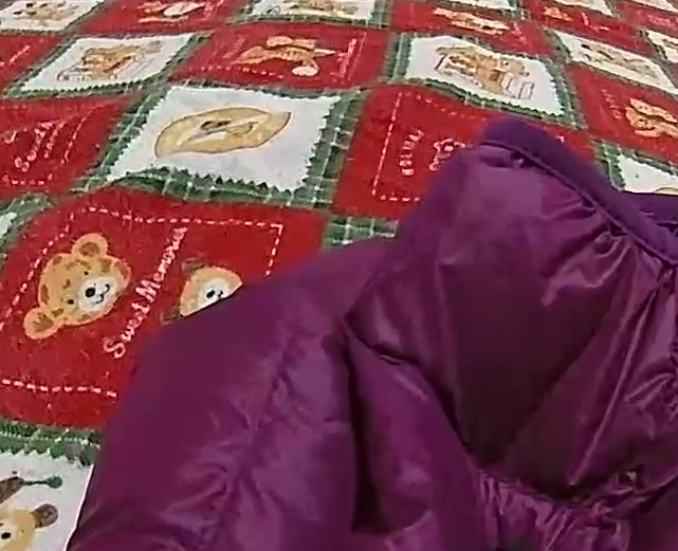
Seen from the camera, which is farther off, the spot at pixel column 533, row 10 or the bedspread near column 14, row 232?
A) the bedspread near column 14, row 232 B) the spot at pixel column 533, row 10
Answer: B
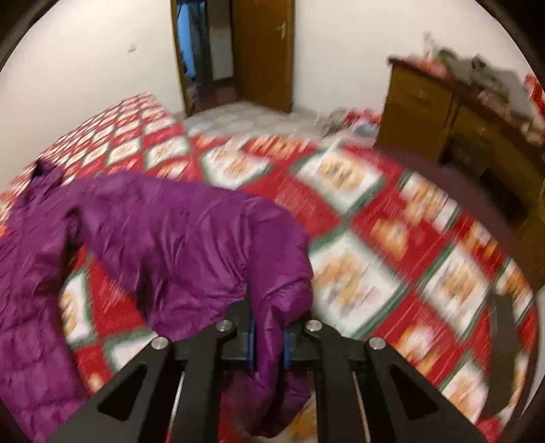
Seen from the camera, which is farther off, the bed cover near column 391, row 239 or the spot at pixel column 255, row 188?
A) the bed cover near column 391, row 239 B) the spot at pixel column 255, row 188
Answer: B
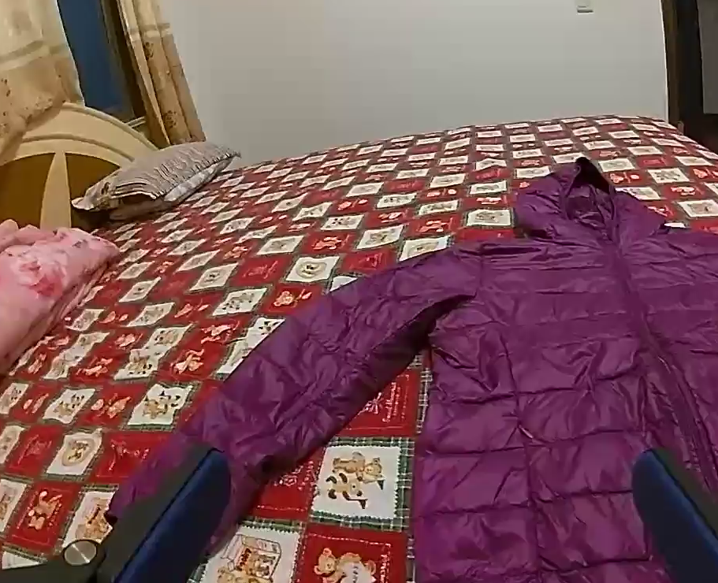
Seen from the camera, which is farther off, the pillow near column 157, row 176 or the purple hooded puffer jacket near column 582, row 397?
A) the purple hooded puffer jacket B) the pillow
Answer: B
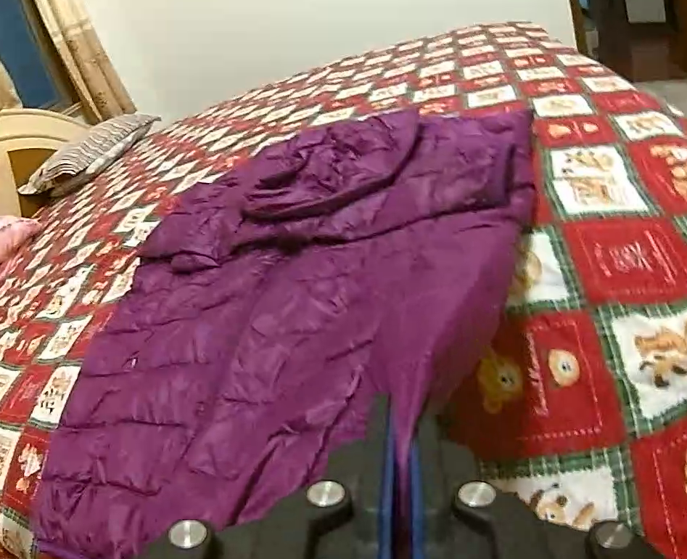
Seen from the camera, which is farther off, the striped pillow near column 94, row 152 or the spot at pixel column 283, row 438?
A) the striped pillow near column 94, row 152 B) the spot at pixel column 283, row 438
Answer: A
